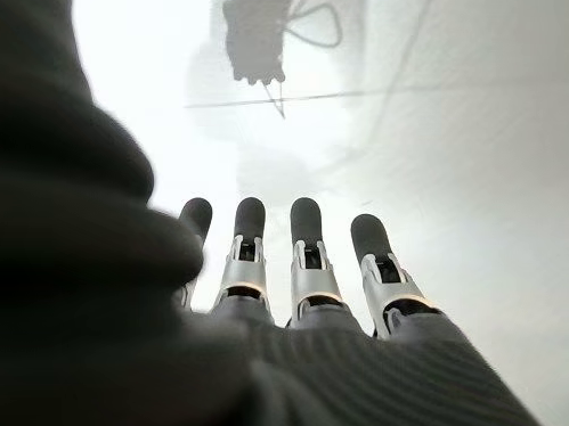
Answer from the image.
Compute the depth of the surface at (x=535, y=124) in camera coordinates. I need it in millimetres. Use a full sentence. Relative to the camera, the surface at (x=535, y=124) sits at a depth of 497 mm.
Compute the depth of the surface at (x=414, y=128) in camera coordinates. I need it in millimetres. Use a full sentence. Relative to the camera, the surface at (x=414, y=128) sits at a depth of 510 mm.
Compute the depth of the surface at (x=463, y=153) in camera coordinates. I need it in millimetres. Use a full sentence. Relative to the camera, the surface at (x=463, y=153) sits at a depth of 517 mm.
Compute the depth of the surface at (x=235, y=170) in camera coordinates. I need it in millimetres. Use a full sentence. Relative to the camera, the surface at (x=235, y=170) sits at a depth of 536 mm.
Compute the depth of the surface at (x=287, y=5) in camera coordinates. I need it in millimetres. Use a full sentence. Relative to the camera, the surface at (x=287, y=5) sits at a depth of 455 mm.
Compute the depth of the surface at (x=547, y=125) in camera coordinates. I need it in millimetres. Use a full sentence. Relative to the camera, the surface at (x=547, y=125) sits at a depth of 496 mm.
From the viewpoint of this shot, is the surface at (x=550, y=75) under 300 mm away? no
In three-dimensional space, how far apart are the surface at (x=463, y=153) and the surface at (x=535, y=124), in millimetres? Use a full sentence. The actual distance between the surface at (x=463, y=153) and the surface at (x=535, y=124) is close to 92 mm.
